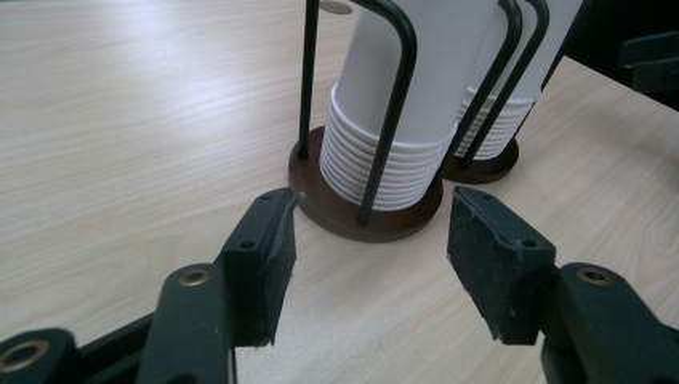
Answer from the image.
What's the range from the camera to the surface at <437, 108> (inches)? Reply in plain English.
6.7 inches from the camera.
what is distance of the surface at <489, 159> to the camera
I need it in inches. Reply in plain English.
It's 10.7 inches away.
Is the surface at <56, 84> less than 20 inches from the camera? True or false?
true
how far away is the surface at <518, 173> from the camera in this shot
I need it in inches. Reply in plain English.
Roughly 11.2 inches from the viewpoint.
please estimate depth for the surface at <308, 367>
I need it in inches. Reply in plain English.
About 6.2 inches.
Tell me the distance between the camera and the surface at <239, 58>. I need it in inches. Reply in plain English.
About 13.2 inches from the camera.
